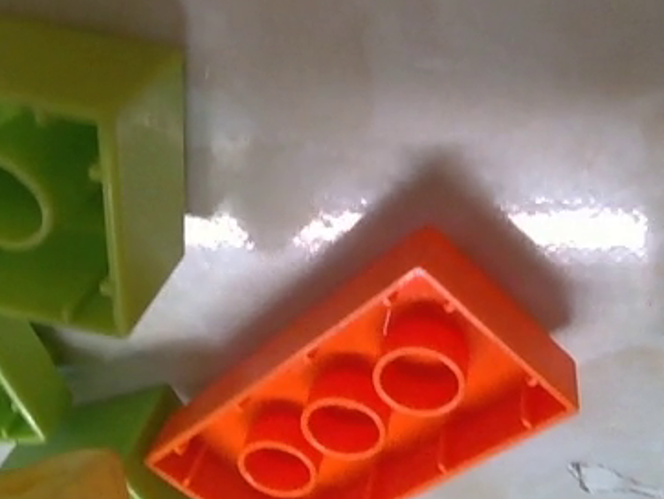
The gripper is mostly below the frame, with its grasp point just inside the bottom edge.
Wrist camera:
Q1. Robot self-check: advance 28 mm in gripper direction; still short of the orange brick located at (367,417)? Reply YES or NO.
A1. NO.

